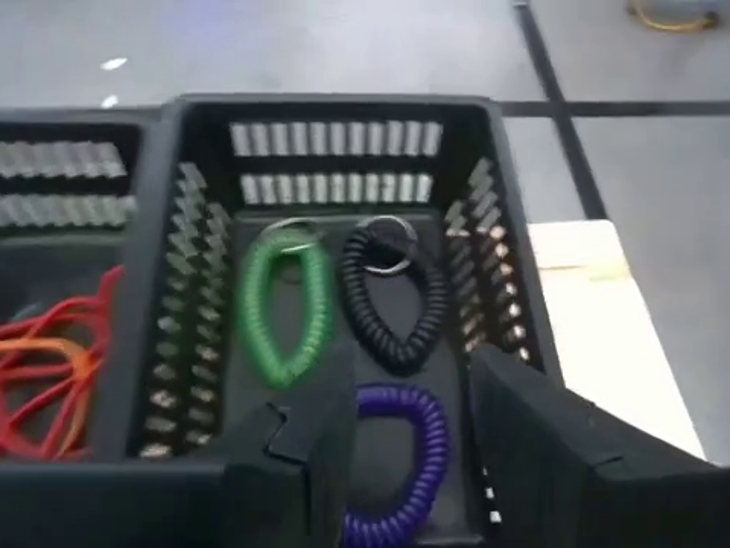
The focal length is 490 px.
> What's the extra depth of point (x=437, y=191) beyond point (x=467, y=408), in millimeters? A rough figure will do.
26 mm.
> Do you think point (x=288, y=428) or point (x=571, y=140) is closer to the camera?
Point (x=288, y=428).
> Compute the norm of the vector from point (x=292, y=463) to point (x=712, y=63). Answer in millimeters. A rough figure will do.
2235 mm.
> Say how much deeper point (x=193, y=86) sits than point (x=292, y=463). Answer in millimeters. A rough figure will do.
1499 mm.
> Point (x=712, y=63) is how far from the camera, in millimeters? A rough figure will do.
1728 mm.
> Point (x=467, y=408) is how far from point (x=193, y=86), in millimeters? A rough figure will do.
1630 mm.
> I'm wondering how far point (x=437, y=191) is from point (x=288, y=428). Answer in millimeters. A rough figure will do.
147 mm.
